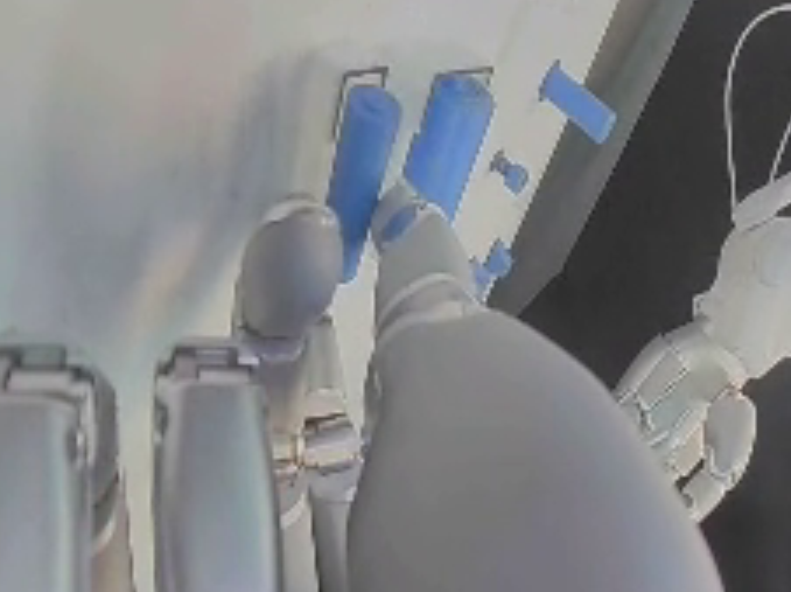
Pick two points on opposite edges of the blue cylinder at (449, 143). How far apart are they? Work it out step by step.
Real span ≈ 2.2 cm
Edges: (418, 132), (478, 154)
Apparent span = sqrt((478 - 418)^2 + (154 - 132)^2) = 64 px
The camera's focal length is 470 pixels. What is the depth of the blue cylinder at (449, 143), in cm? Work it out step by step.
Distance from the camera = focal length * real span / apparent span = 470 * 2.2 / 64 = 16.2 cm
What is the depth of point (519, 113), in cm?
24.7
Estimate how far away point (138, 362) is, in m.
0.13
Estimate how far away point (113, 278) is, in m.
0.11
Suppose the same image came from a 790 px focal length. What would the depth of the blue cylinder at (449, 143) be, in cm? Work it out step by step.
Distance from the camera = focal length * real span / apparent span = 790 * 2.2 / 64 = 27.2 cm
